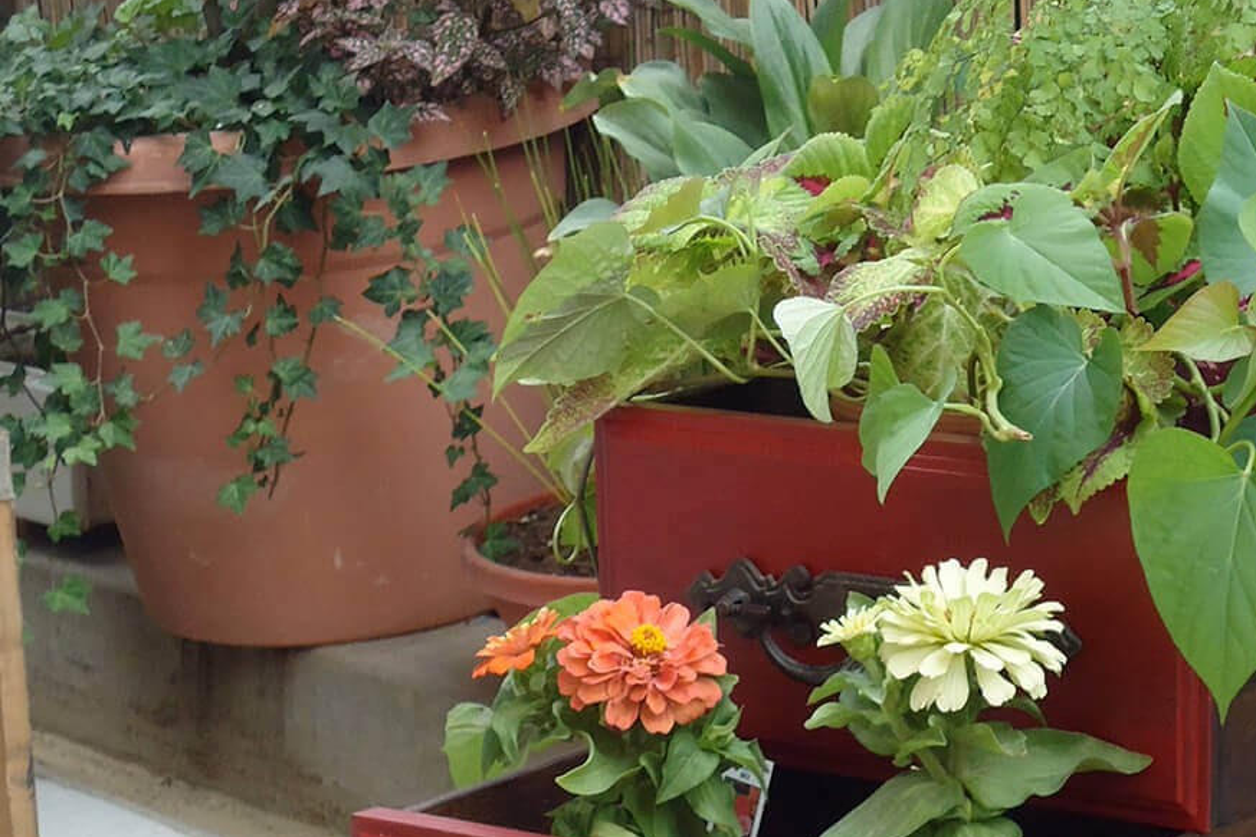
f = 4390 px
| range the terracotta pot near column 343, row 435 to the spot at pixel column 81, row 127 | 0.3 m |
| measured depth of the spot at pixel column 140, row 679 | 3.6 m |
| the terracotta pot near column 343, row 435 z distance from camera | 3.2 m |
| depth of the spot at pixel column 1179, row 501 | 1.6 m |
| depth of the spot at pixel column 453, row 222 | 3.2 m |
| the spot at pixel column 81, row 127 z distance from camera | 3.1 m |
